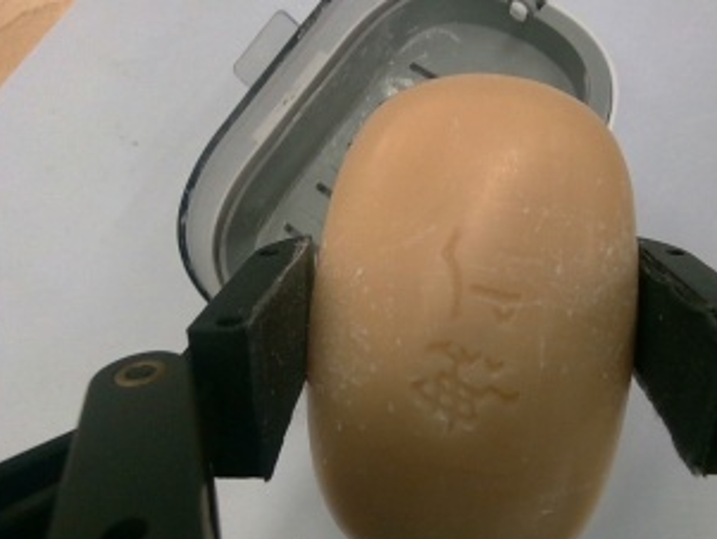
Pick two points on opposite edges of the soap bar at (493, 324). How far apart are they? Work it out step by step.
Actual size ≈ 5.7 cm
Endpoints: (313, 315), (632, 331)
Size in pixels = sqrt((632 - 313)^2 + (331 - 315)^2) = 319 px
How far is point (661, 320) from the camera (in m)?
0.09
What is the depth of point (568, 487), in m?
0.09
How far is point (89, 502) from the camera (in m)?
0.05
